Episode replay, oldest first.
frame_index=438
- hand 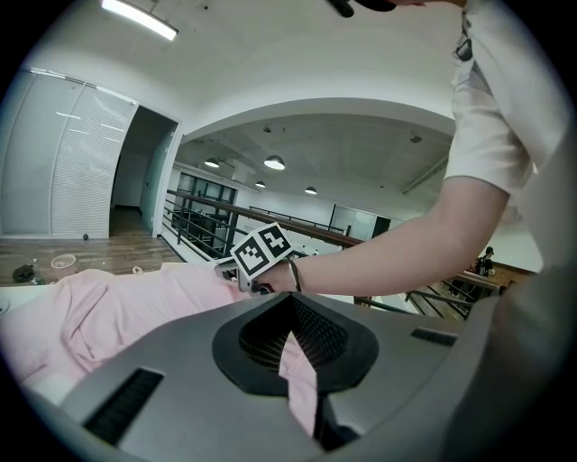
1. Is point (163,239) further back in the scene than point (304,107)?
Yes.
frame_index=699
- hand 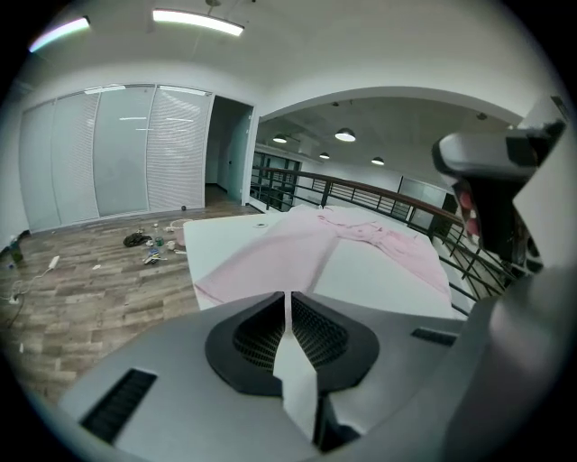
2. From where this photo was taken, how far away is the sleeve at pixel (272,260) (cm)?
24.7
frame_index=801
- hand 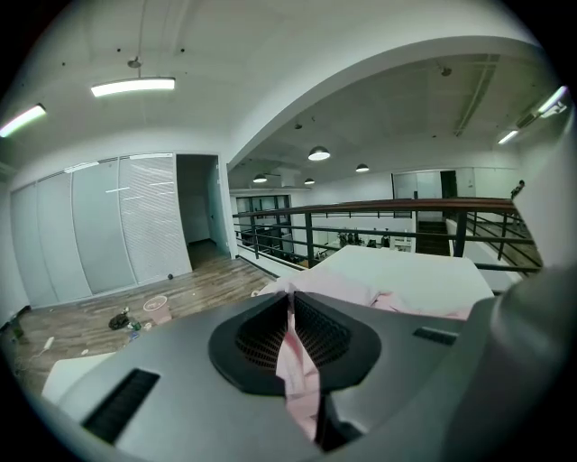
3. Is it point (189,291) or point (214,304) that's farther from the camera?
point (189,291)
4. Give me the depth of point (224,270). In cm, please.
224.8
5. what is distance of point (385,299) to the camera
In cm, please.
26.3
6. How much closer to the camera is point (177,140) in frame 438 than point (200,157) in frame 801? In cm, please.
58.6
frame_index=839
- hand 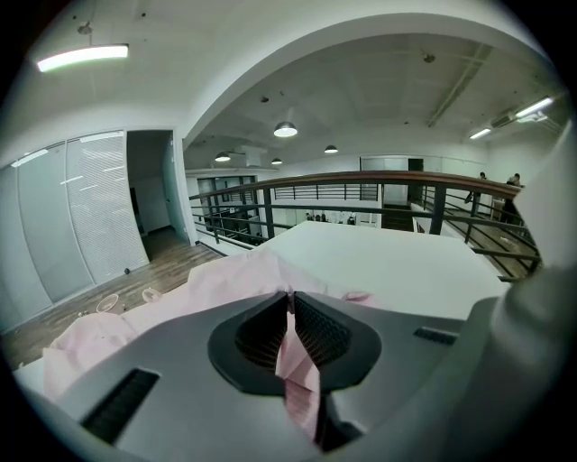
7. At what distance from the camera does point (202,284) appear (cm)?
21.2
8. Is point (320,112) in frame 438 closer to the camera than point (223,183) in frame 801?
Yes.
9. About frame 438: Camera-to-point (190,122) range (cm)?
195.5
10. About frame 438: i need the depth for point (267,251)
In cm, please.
20.9
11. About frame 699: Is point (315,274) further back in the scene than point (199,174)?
No.
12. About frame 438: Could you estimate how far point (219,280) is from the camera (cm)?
40.7
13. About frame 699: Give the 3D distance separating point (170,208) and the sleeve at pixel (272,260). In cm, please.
297.3
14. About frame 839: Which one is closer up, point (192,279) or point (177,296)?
point (177,296)
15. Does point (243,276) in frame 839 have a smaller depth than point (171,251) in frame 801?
Yes.
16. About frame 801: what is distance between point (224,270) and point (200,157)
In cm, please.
245.3
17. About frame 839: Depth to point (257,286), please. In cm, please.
20.4
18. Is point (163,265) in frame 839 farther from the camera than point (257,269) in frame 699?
Yes.
